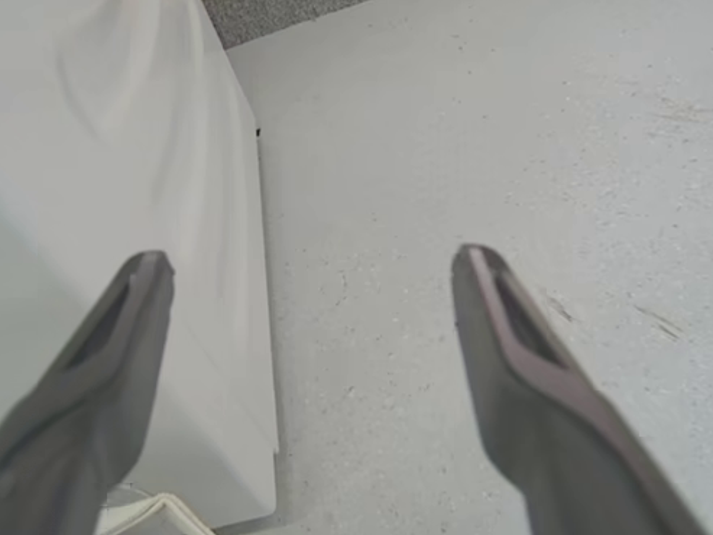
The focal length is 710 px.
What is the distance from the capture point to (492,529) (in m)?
0.467

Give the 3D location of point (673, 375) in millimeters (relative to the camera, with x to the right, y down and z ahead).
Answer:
(207, 69, 495)

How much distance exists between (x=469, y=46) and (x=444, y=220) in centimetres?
26.0

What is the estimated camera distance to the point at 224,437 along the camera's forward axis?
0.415 metres

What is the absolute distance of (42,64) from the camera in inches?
11.87

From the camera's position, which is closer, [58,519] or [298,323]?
[58,519]

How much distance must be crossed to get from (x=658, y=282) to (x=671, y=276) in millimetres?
11

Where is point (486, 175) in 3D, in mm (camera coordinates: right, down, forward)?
(118, -84, 656)

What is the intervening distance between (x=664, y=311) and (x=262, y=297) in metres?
0.300

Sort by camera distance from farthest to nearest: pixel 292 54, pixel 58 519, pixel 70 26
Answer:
pixel 292 54
pixel 70 26
pixel 58 519

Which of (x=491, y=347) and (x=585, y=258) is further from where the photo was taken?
(x=585, y=258)

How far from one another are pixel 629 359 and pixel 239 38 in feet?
2.150

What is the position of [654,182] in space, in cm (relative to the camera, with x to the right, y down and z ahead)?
(24.3, -7.0, 59.8)

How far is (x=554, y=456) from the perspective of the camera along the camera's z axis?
0.086 metres

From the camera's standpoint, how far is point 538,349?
0.315ft

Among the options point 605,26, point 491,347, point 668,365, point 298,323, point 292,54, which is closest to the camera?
point 491,347

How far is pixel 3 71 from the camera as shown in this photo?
26.8 cm

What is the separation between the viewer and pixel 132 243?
13.90 inches

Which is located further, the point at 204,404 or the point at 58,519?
the point at 204,404

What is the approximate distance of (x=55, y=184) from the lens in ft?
0.955

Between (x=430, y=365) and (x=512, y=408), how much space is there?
1.511ft

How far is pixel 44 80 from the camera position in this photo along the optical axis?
30.1 cm

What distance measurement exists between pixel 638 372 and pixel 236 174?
0.349 metres
